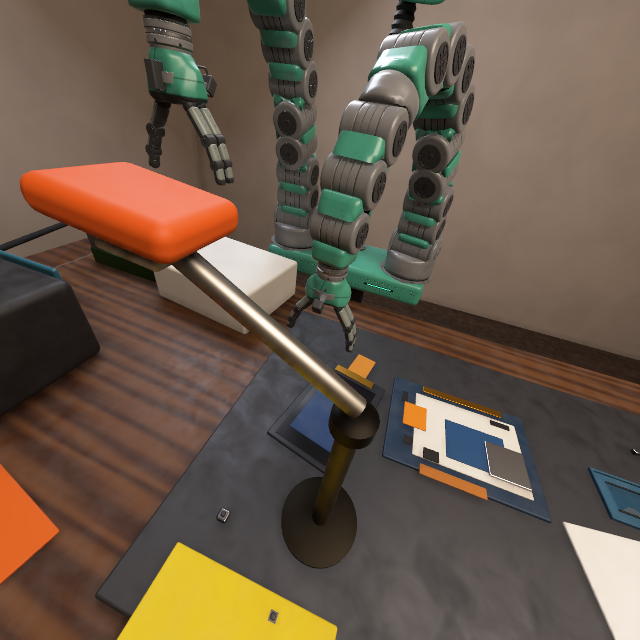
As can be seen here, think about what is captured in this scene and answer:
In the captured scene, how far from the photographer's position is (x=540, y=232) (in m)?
1.98

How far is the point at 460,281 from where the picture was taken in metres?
2.35

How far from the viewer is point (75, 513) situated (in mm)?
412

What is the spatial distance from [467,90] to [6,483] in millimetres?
1074

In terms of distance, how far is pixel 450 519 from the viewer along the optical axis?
45.9 centimetres

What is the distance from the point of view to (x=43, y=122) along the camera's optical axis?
145.1cm

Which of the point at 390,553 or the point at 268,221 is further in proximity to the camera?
the point at 268,221

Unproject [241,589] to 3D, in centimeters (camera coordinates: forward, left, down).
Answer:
(35.7, 10.3, 35.2)

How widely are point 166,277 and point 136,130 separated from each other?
6.073ft

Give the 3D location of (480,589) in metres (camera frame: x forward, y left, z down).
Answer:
(0.393, -0.231, 0.388)

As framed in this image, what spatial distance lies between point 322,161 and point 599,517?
240.4 centimetres

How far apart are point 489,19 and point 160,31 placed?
2093 mm

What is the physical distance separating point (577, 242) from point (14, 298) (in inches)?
111.24

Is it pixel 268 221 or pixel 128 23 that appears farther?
pixel 268 221

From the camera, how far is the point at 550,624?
37.3 centimetres

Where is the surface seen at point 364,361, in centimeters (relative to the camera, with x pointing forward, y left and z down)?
(72.3, -11.8, 11.0)

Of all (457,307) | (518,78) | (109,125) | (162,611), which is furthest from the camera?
(457,307)

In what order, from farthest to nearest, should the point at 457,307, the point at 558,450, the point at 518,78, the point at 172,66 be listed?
the point at 457,307, the point at 518,78, the point at 558,450, the point at 172,66

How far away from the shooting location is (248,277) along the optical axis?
0.78 m

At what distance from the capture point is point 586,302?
2.12 metres

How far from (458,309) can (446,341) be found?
1.84 m

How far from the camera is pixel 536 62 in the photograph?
1552 mm

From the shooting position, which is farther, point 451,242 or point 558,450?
point 451,242
